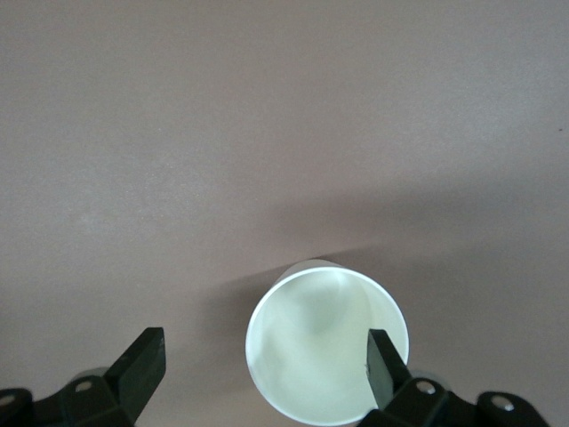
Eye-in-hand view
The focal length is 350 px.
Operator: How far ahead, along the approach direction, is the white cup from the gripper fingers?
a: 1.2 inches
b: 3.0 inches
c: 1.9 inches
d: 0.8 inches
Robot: b
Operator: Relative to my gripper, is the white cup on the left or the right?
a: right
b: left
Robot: a
